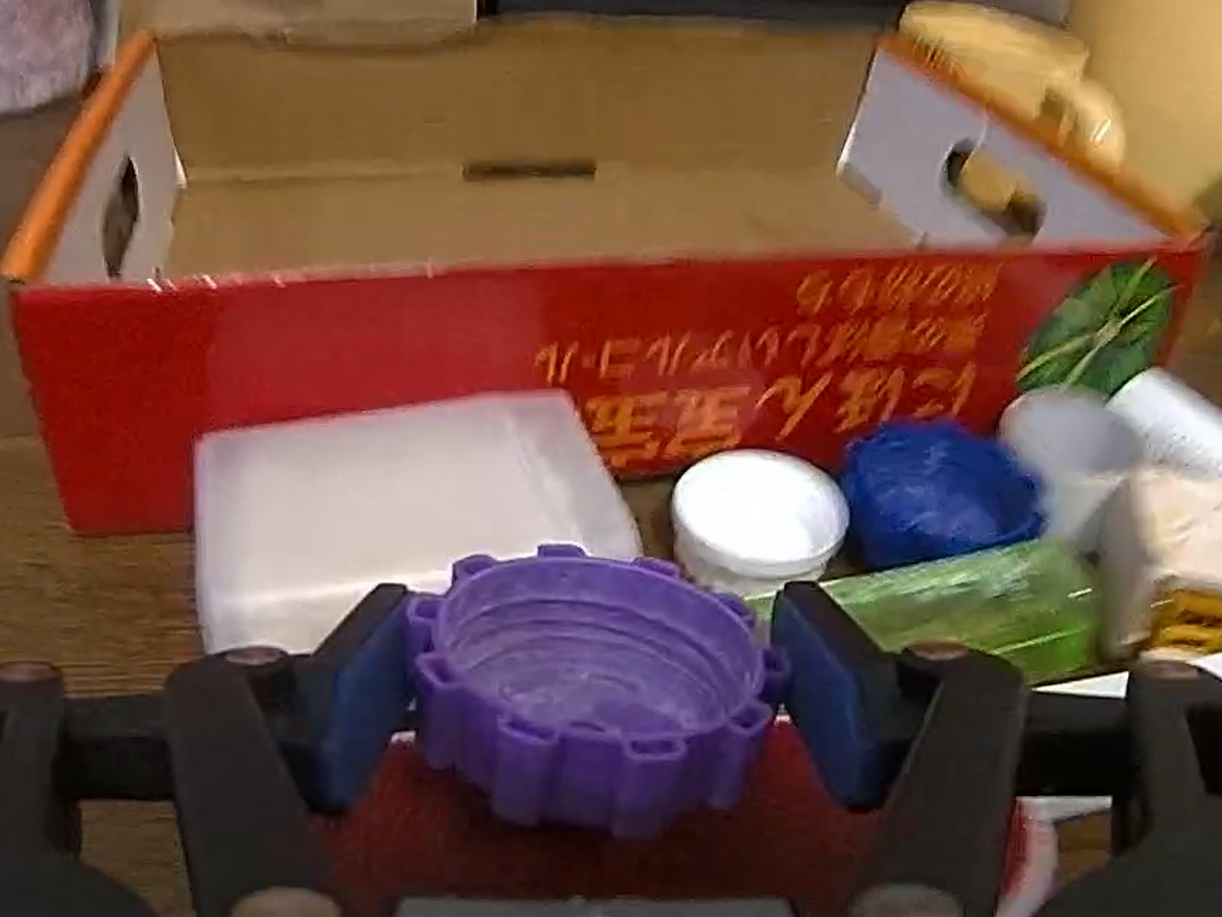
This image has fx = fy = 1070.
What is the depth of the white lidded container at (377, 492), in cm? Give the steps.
Actual size ~ 8.4 cm
Edges: (195, 550), (619, 491)
Apparent size = sqrt((619 - 195)**2 + (550 - 491)**2) = 428 px
Depth = focal length * actual size / apparent size = 1070 * 8.4 / 428 = 21.0 cm
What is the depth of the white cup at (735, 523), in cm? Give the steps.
Actual size ~ 4.2 cm
Edges: (671, 523), (847, 523)
Apparent size = 847 - 671 = 176 px
Depth = focal length * actual size / apparent size = 1070 * 4.2 / 176 = 25.5 cm
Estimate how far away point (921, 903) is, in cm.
6.1
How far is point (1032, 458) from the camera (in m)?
0.261
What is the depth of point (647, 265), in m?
0.235
